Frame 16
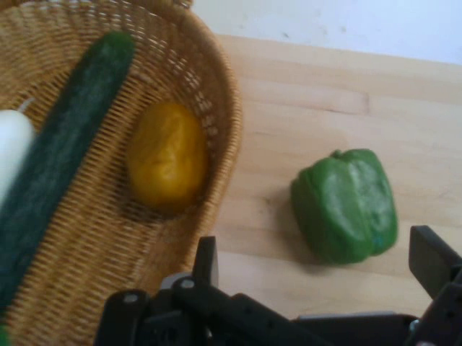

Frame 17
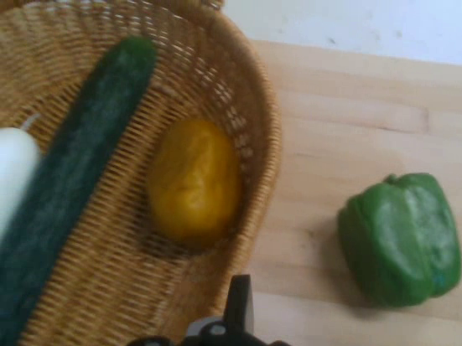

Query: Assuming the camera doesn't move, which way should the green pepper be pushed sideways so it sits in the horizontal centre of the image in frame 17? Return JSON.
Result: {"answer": "left"}
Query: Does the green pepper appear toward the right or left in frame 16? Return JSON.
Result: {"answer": "right"}
